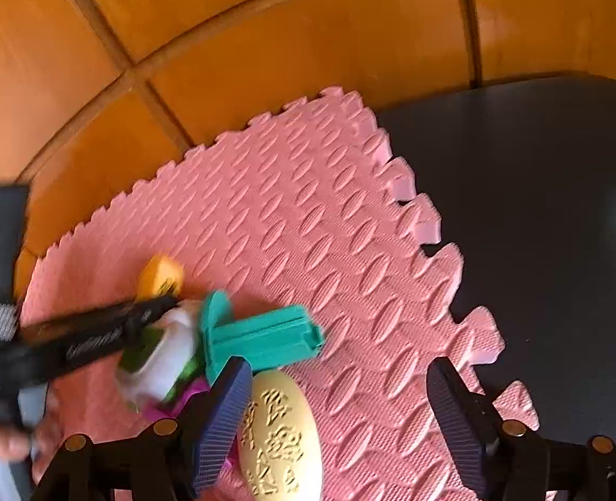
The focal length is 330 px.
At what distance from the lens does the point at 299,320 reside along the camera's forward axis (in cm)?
15.9

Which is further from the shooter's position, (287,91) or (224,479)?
(287,91)

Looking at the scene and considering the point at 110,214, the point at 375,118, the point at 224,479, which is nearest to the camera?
the point at 224,479

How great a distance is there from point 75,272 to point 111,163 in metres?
0.15

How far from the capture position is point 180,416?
0.08 meters

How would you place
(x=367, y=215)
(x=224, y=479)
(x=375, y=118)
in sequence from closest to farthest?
(x=224, y=479), (x=367, y=215), (x=375, y=118)

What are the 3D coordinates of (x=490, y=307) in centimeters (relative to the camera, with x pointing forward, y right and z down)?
(15.8, 9.9, 3.0)

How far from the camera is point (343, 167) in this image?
263 mm

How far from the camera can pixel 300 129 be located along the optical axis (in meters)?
0.32

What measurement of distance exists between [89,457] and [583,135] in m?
0.40

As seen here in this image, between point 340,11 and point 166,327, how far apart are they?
0.34 metres

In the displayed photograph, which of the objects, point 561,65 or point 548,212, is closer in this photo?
point 548,212

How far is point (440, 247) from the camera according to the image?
0.19 m

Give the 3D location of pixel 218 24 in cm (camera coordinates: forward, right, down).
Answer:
(28.2, -10.0, -24.0)

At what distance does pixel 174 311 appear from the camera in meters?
0.18

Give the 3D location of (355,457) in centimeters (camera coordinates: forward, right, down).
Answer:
(13.8, 2.2, 10.1)

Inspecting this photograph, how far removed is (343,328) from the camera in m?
0.18

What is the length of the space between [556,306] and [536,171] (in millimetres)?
127

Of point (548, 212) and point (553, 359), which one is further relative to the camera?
point (548, 212)

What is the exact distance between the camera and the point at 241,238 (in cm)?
25.7

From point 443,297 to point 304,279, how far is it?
88 mm

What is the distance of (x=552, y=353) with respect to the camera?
5.14 inches

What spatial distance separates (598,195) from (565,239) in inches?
2.84
